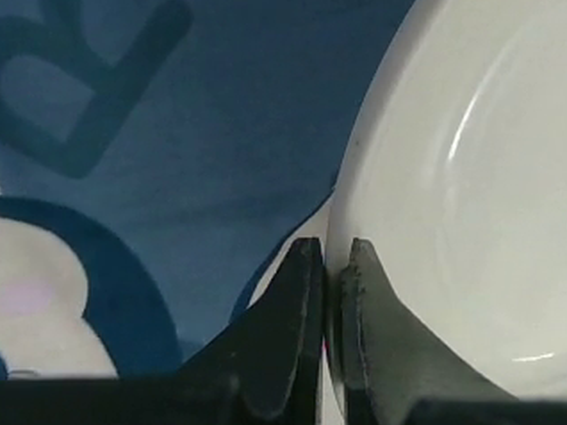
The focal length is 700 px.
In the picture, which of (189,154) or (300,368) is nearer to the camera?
(300,368)

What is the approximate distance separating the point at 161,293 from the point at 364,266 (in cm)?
11.1

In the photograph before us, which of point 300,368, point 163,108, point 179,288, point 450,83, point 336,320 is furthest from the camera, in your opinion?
point 179,288

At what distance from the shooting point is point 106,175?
0.643ft

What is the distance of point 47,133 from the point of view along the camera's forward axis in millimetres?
183

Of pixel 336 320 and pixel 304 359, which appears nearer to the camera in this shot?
pixel 304 359

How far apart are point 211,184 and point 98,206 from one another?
34 mm

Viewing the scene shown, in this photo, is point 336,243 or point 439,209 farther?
point 439,209

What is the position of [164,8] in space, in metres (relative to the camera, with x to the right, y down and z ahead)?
(-0.031, -0.054, 0.184)

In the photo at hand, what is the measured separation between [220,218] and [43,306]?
56 millimetres

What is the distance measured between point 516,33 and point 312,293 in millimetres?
72

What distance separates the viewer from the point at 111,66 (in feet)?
0.60

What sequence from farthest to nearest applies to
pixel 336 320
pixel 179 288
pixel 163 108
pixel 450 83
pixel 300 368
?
pixel 179 288 > pixel 163 108 > pixel 450 83 > pixel 336 320 > pixel 300 368

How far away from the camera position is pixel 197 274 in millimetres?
223

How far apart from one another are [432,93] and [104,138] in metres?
0.09

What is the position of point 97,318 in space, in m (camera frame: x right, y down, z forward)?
(-0.055, 0.031, 0.212)

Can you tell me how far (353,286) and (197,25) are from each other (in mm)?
106

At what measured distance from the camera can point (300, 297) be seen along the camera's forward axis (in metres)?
0.11

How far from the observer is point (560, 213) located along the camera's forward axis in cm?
17.3

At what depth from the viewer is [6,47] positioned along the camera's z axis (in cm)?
17.0

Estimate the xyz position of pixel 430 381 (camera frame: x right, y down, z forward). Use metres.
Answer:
(0.007, 0.008, 0.035)

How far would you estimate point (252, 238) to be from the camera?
0.746 ft

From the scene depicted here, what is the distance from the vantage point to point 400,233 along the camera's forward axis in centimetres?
15.2
